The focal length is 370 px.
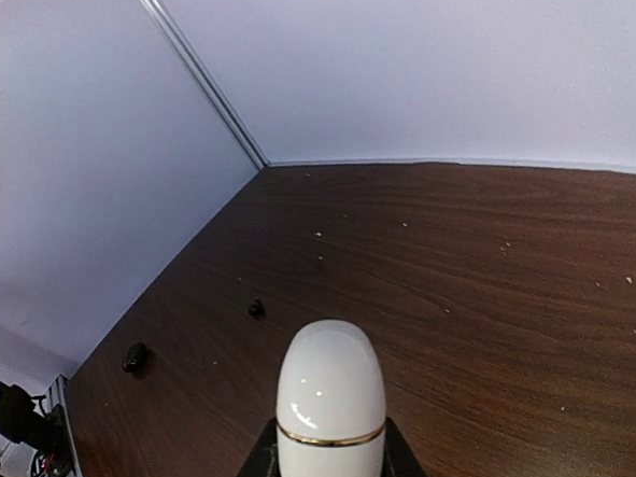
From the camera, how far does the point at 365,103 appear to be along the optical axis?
1.878ft

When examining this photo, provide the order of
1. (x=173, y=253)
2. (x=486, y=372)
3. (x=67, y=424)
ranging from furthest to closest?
(x=173, y=253) > (x=67, y=424) > (x=486, y=372)

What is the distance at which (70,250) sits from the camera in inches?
25.46

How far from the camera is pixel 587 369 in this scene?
0.718 feet

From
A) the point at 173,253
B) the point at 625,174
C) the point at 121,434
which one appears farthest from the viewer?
the point at 173,253

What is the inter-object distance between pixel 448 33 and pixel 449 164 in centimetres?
19.4

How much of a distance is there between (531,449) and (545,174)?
33.0cm

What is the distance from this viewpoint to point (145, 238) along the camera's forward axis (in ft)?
2.494

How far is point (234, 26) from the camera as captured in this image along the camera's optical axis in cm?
60.7

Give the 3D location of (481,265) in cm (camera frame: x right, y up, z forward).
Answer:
(17.0, -2.8, 35.3)

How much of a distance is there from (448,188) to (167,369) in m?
0.475

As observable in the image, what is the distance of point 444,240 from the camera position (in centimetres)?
40.7

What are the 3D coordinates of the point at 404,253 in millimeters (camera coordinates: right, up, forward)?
(102, -18, 425)

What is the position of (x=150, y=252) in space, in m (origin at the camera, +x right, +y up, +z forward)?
(-0.381, -0.031, 0.771)

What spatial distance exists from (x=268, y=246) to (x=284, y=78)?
0.320 meters

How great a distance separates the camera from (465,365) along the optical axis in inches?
11.18

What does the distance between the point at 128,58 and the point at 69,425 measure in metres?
0.757

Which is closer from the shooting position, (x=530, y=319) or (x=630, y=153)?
(x=530, y=319)

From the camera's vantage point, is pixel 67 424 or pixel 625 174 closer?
pixel 625 174

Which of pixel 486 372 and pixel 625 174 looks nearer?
pixel 486 372

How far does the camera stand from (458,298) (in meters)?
0.339

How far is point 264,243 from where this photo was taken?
0.606 metres

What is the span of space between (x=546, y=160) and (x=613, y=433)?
356 mm
